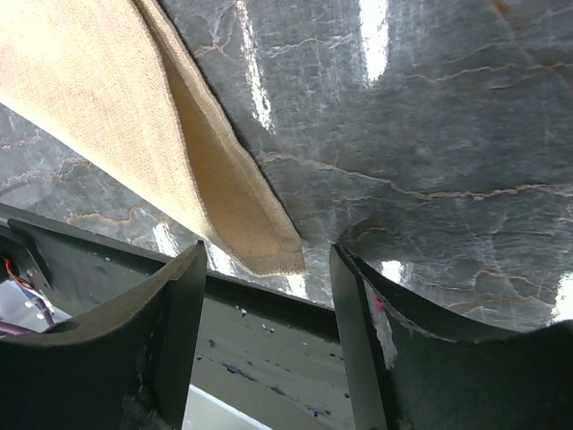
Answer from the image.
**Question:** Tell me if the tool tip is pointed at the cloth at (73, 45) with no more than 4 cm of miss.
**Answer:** no

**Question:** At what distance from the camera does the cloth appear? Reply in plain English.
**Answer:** 17.7 cm from the camera.

